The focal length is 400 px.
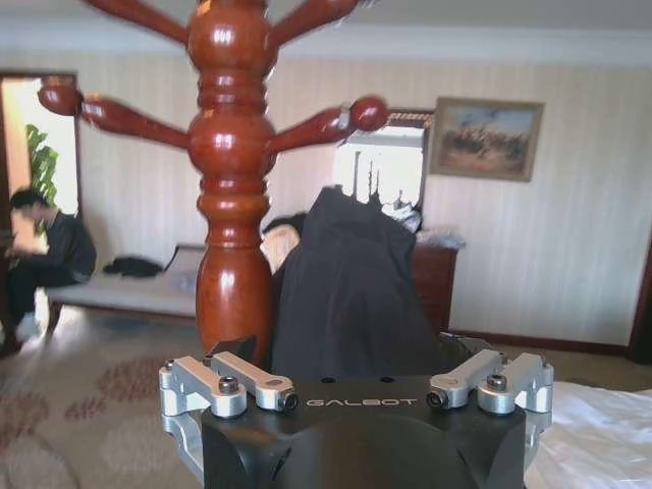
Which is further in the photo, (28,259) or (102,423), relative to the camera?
(28,259)

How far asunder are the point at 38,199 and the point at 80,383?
55.54 inches

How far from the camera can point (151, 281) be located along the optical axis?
3.347 meters

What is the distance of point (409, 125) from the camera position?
3.239 metres

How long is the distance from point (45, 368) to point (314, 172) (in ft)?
7.871

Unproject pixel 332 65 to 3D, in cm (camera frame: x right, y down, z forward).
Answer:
(3.7, -151.5, 328.7)

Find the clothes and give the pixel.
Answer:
(350, 285)

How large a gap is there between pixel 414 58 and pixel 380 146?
0.737 m

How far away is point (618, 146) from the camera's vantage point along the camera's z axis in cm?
313.0

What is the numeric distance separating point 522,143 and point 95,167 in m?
3.746

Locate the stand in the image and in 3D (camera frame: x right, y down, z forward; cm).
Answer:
(231, 205), at (-9.1, -4.2, 37.9)

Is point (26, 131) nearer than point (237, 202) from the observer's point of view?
No

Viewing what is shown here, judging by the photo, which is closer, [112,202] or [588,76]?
[588,76]

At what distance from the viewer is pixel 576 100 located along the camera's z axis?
3.111 metres

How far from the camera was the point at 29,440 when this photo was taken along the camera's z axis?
192.2 centimetres

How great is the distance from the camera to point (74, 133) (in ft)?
12.033

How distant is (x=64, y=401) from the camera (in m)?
2.249

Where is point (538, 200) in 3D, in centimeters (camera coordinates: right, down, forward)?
(172.3, -40.7, 327.1)

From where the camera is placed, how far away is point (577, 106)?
311.8cm
